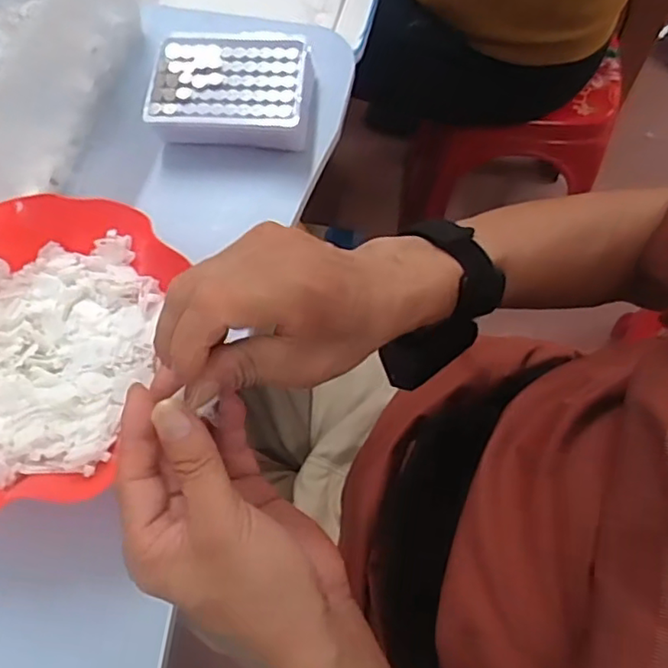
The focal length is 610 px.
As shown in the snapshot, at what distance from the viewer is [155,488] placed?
0.28 meters

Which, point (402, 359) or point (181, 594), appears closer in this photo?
point (181, 594)

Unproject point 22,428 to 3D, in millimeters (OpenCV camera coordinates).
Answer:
(-200, 61, 394)

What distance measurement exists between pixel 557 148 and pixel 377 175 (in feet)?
1.60

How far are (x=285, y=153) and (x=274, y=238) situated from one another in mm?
274

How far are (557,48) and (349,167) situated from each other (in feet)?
2.08

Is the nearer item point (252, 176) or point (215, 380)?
point (215, 380)

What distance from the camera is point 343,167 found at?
132.8cm

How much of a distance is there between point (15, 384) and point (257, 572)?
0.797 ft

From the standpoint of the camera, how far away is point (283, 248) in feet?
0.88

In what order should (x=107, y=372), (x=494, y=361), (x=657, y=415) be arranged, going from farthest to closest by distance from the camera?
(x=494, y=361), (x=107, y=372), (x=657, y=415)

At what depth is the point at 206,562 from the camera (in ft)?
0.85

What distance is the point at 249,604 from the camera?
25.6 cm

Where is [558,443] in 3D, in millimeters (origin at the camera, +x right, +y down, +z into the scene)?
(124, 60, 338)

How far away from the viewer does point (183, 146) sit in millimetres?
534

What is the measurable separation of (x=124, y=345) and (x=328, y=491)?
22.6 centimetres

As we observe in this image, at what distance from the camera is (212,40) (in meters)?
0.54

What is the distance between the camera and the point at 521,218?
0.39 m

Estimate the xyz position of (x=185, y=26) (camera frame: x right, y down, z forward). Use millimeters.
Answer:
(-146, -303, 603)

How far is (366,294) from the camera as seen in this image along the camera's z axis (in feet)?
0.95

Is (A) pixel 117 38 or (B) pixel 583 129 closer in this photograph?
(A) pixel 117 38

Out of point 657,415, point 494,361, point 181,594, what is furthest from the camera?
point 494,361
